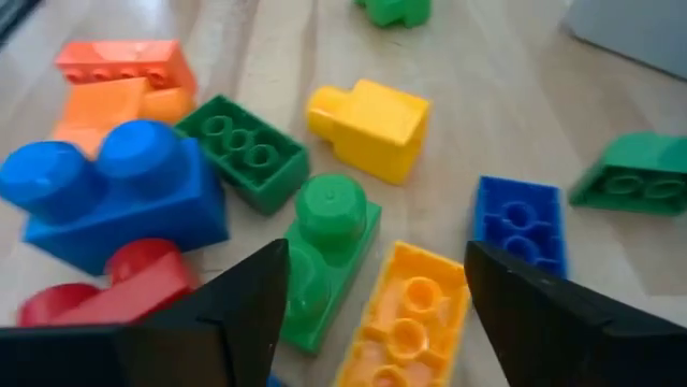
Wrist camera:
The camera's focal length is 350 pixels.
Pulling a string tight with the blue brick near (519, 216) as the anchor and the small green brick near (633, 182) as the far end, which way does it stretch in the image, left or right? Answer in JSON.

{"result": "right"}

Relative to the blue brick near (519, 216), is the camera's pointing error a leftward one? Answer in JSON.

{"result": "yes"}

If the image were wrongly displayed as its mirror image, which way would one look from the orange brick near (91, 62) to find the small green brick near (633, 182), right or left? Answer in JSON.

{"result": "left"}

